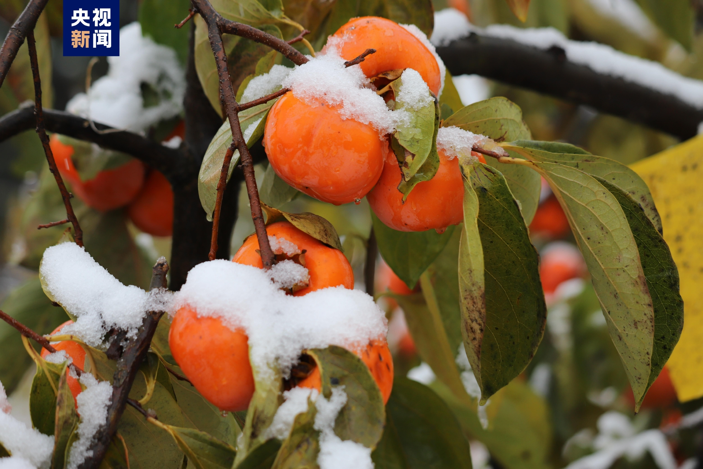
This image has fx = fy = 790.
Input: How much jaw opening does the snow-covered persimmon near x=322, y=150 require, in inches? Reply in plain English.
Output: The snow-covered persimmon near x=322, y=150: about 2.5 inches.
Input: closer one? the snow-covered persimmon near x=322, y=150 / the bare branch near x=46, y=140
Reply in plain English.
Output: Looks like the snow-covered persimmon.
